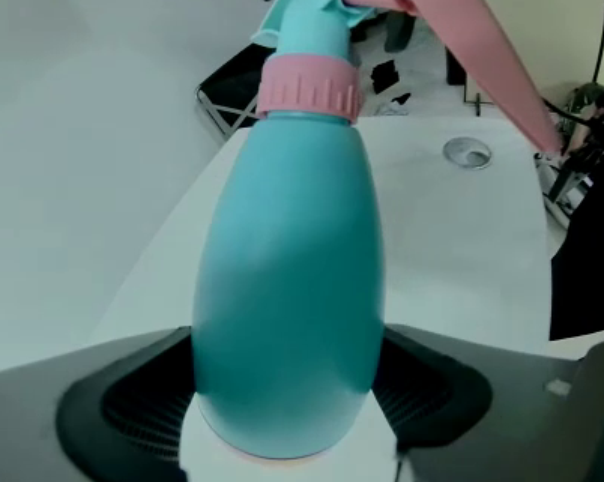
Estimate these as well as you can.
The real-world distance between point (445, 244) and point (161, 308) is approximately 0.39 m.
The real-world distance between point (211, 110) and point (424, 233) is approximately 1.23 m.
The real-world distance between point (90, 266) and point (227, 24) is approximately 1.58 m.
